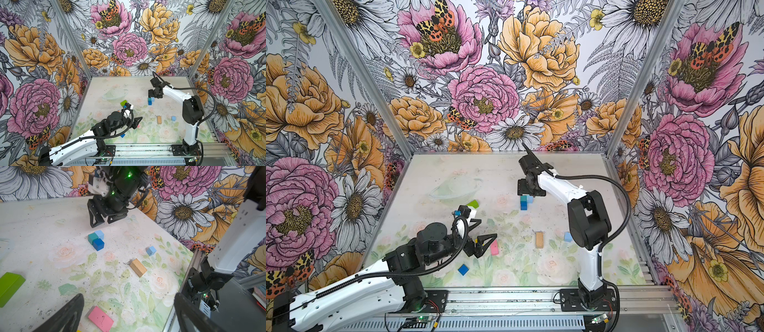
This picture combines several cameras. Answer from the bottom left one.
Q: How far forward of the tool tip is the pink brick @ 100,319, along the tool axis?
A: approx. 3 in
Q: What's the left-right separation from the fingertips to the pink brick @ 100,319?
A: left: 3 in
